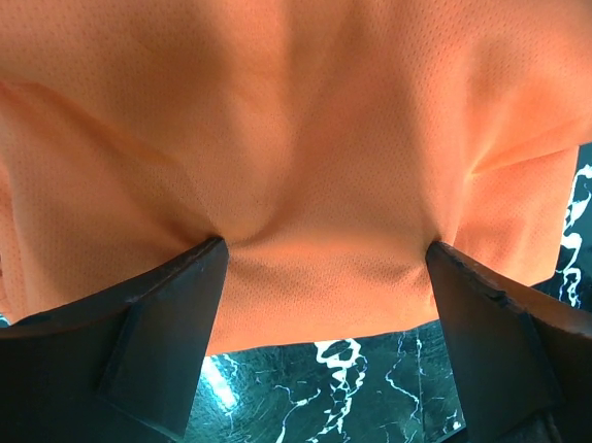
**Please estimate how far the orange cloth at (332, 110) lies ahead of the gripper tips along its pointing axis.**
16 mm

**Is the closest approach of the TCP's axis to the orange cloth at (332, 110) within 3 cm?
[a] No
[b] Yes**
a

